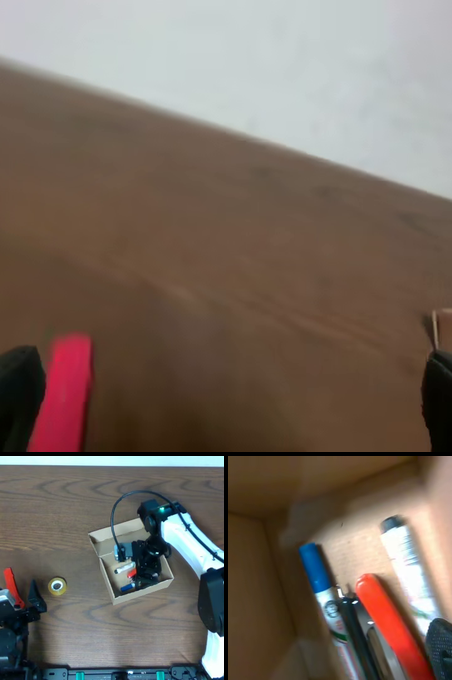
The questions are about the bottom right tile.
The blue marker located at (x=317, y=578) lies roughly 7 cm from the fingertips.
